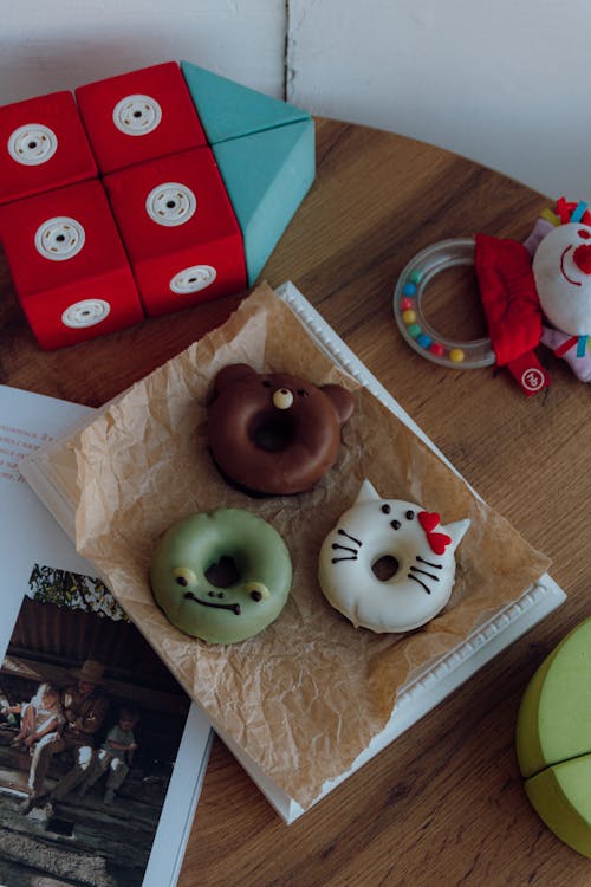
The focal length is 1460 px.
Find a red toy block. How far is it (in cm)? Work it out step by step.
Pixel: (179, 231)
Endpoints: (156, 161), (200, 300)
Size in the image = √((200 − 156)² + (300 − 161)²) = 146 px
Actual size ≈ 8.0 cm
Distance from the camera = focal length × actual size ÷ size in the image = 1460 × 8.0 ÷ 146 = 80.0 cm
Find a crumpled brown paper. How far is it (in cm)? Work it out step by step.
Pixel: (311, 643)
Endpoints: (158, 370), (389, 714)
Size in the image = √((389 − 158)² + (714 − 370)²) = 414 px
Actual size ≈ 21.8 cm
Distance from the camera = focal length × actual size ÷ size in the image = 1460 × 21.8 ÷ 414 = 76.9 cm
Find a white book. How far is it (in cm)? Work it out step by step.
Pixel: (420, 684)
Endpoints: (41, 452), (458, 684)
Size in the image = √((458 − 41)² + (684 − 452)²) = 477 px
Actual size ≈ 25.4 cm
Distance from the camera = focal length × actual size ÷ size in the image = 1460 × 25.4 ÷ 477 = 77.7 cm
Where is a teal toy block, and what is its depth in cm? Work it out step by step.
Pixel: (267, 183)
Endpoints: (248, 284), (279, 127)
Size in the image = √((279 − 248)² + (284 − 127)²) = 160 px
Actual size ≈ 8.9 cm
Distance from the camera = focal length × actual size ÷ size in the image = 1460 × 8.9 ÷ 160 = 81.2 cm
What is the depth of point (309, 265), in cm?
85.1
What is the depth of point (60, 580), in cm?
79.2
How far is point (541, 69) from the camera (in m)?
0.96
